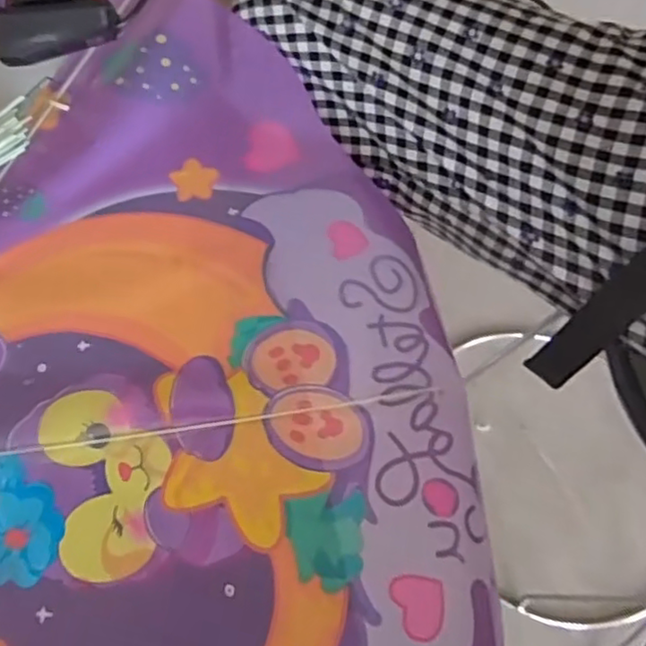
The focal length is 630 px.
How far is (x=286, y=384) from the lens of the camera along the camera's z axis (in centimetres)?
41.7

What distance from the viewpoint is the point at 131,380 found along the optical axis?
0.399 metres

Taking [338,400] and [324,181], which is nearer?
[338,400]

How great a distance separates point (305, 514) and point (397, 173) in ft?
0.864

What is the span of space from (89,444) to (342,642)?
178 millimetres

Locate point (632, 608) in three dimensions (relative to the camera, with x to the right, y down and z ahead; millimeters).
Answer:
(322, 305, 837)

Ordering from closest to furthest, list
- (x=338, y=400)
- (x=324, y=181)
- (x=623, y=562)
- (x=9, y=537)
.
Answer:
(x=9, y=537) → (x=338, y=400) → (x=324, y=181) → (x=623, y=562)

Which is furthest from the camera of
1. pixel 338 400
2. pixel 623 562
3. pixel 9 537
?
pixel 623 562

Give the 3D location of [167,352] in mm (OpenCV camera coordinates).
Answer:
(-106, 18, 412)

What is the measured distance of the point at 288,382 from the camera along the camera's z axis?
41.8 centimetres

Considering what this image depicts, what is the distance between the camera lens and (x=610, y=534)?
871 mm

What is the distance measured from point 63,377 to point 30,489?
7.1 centimetres

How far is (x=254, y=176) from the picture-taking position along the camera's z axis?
1.532 ft

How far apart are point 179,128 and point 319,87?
114 millimetres

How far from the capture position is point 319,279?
445 mm

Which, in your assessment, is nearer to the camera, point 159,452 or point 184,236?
point 159,452

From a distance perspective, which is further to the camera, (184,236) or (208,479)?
(184,236)

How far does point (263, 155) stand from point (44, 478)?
277 millimetres

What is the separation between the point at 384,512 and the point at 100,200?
28.3cm

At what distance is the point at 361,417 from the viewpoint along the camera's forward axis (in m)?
0.419

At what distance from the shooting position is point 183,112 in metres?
0.477

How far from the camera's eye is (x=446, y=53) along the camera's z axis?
44.2cm

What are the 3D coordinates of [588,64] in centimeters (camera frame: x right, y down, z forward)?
(16.5, -17.1, 43.9)
